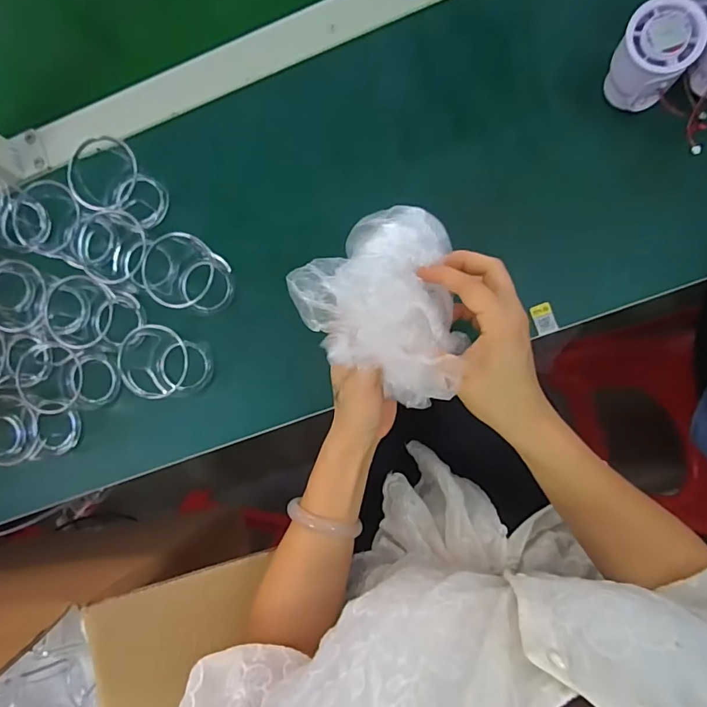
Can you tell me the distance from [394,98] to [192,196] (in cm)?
19.8

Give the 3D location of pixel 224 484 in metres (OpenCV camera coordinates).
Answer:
(-0.360, 0.372, 1.259)

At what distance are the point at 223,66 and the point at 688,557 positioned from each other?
0.540m

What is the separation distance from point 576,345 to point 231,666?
1.025 m

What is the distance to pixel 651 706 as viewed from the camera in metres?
0.180

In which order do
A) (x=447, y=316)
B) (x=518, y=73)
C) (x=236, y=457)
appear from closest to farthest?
1. (x=447, y=316)
2. (x=518, y=73)
3. (x=236, y=457)

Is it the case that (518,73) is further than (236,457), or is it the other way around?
(236,457)

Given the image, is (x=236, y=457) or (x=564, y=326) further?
(x=236, y=457)

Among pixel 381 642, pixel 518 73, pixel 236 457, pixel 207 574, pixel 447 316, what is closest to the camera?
pixel 381 642

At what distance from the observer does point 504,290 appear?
32.6cm

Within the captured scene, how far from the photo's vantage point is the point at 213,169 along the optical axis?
0.451 metres

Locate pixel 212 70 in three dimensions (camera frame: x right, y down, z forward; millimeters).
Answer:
(-124, -244, 441)

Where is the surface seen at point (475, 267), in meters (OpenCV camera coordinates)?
(0.084, -0.056, 0.333)

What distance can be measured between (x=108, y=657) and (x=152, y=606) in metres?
0.043

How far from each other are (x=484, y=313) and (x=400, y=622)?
19.4 cm

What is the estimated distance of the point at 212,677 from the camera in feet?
0.968

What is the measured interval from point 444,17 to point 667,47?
0.174 m

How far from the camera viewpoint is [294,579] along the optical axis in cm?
35.0

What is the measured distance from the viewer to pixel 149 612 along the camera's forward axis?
0.351 m

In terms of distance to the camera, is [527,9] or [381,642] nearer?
[381,642]

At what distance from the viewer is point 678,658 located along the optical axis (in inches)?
7.79

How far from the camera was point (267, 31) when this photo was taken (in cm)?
43.6

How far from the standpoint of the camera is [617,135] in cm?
41.0
